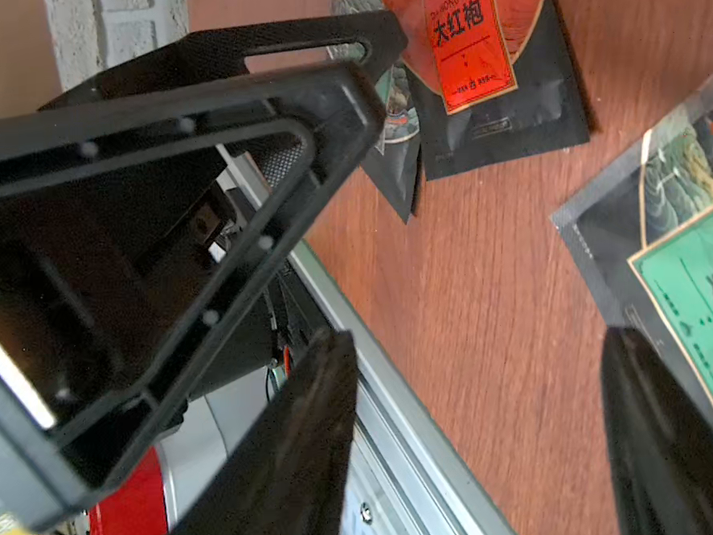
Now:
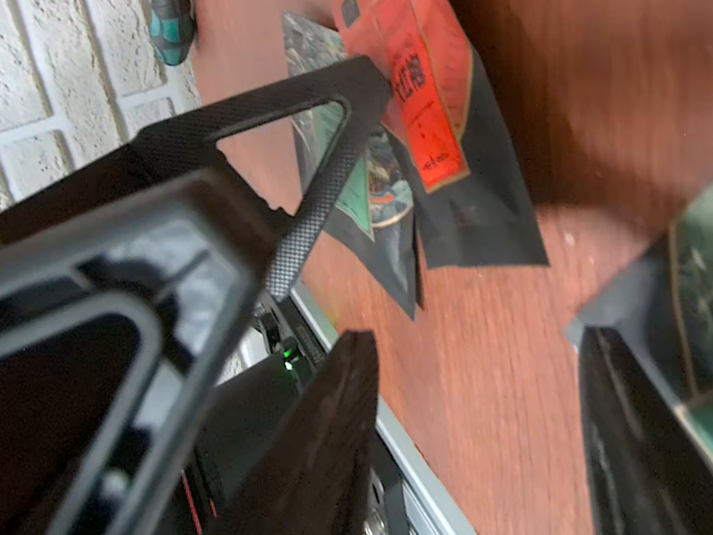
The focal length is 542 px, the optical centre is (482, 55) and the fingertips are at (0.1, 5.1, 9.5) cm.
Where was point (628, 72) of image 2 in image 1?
[634, 28]
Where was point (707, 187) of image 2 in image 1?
[676, 106]
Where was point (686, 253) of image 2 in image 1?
[653, 152]
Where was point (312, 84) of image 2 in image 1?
[341, 24]
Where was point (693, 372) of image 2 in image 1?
[645, 233]
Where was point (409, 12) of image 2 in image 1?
out of view
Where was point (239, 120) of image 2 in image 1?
[274, 42]
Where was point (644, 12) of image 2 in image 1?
out of view
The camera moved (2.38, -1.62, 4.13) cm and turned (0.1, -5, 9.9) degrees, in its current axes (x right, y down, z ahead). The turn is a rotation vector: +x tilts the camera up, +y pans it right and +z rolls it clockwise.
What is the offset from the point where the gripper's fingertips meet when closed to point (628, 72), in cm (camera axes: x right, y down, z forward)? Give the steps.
Same point in image 1: (634, 28)
Lens distortion: small
Without the rotation = (634, 28) rotated by (-0.1, 5, -9.9) degrees = (679, -2)
Parallax in y = -2 - 72 = -74 px
Pixels from centre = -2 - 55 = -57 px
Depth = (focal length * move down - pixels from centre * move ahead) / parallax = (542 * (-1.62) - (-57) * 4.13) / (-74) = (-878.04 - (-235.41)) / (-74) = -642.63 / (-74) = 8.7 cm
Right of the camera = (x - centre x) * depth / focal length = (628 - 482) * 8.7 / 542 = 2.3 cm
Down from the camera = (y - centre y) * depth / focal length = (72 - 55) * 8.7 / 542 = 0.3 cm
From the fingertips = (right, down, depth) - fingertips = (2.3, 0.3, 8.7) - (0.1, 5.1, 9.5) = (2.2, -4.8, -0.8) cm
Would the fingertips close on that exact spot? no
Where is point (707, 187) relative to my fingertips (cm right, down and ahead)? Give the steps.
Same point in image 1: (676, 106)
Lens distortion: small
Without the rotation = (676, 106) rotated by (-0.1, 5, -9.9) degrees = (737, 69)
Parallax in y = 69 - 187 = -118 px
Pixels from centre = 69 - 55 = 14 px
Depth = (focal length * move down - pixels from centre * move ahead) / parallax = (542 * (-1.62) - 14 * 4.13) / (-118) = (-878.04 - 57.82) / (-118) = -935.86 / (-118) = 7.9 cm
Right of the camera = (x - centre x) * depth / focal length = (707 - 482) * 7.9 / 542 = 3.3 cm
Down from the camera = (y - centre y) * depth / focal length = (187 - 55) * 7.9 / 542 = 1.9 cm
From the fingertips = (right, down, depth) - fingertips = (3.3, 1.9, 7.9) - (0.1, 5.1, 9.5) = (3.2, -3.2, -1.6) cm
Would the fingertips close on that exact spot? no
